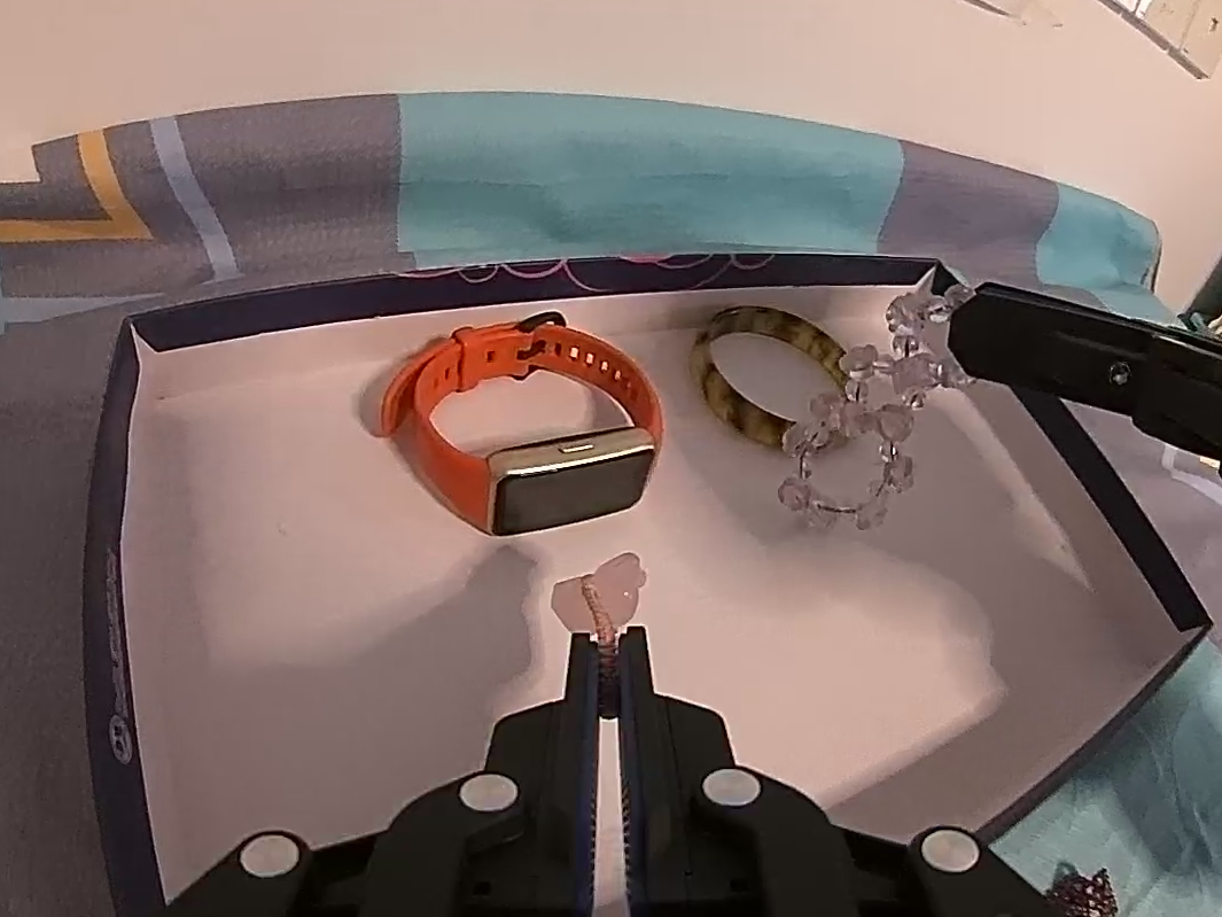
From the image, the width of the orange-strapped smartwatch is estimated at 2.7 inches.
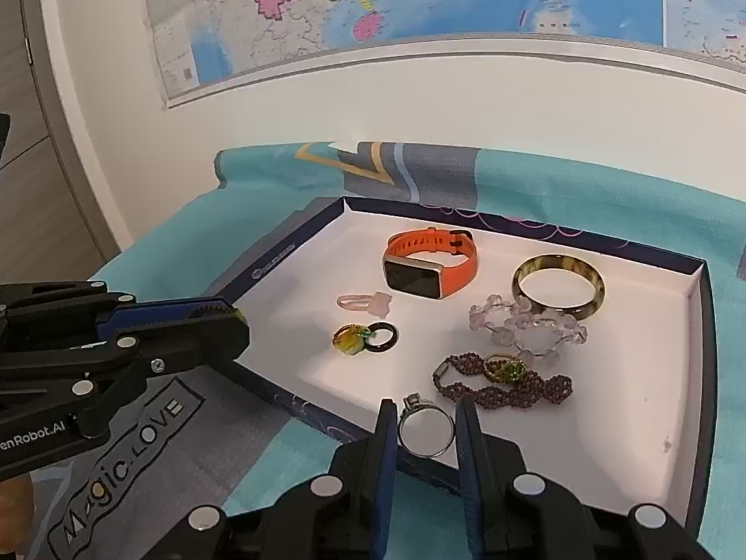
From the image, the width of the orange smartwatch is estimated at 2.4 inches.
